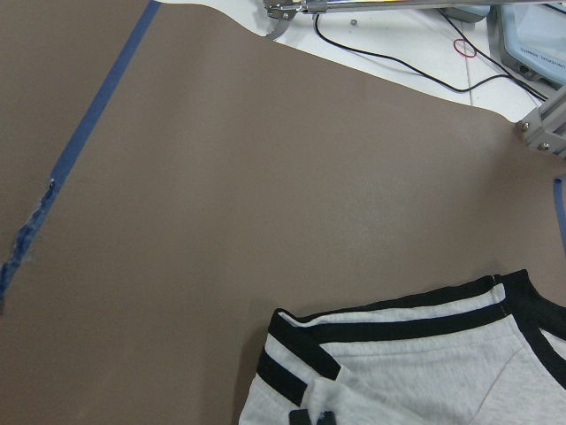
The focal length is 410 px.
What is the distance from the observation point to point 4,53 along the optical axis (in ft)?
0.96

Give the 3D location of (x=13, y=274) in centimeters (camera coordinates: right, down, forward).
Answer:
(-14.8, 3.3, 22.6)

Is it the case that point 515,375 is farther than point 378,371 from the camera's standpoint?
Yes

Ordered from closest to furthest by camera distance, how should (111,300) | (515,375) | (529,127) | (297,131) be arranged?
1. (111,300)
2. (515,375)
3. (297,131)
4. (529,127)

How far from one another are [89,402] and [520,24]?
79.5cm

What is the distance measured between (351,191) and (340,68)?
13.5 centimetres

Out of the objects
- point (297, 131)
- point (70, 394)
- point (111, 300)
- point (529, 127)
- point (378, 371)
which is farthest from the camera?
point (529, 127)

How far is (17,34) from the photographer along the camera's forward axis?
0.994 ft

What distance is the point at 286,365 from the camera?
0.23 m

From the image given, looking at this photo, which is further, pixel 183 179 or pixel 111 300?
pixel 183 179

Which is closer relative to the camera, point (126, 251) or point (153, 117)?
point (126, 251)

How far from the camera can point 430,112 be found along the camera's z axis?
38.6cm

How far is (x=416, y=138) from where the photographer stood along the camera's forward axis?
36.5 cm

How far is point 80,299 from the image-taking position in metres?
0.23

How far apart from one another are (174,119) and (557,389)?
0.33m

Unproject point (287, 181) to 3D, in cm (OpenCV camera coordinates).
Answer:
(0.3, -2.4, 30.6)

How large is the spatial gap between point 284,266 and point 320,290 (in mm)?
29

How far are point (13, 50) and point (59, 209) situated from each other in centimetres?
13.8

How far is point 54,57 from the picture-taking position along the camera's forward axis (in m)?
0.30

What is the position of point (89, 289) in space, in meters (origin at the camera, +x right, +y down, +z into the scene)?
(-0.110, 0.042, 0.233)

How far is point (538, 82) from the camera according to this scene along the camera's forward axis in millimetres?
654

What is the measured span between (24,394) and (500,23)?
2.632 ft

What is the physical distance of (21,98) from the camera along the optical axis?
0.28 meters
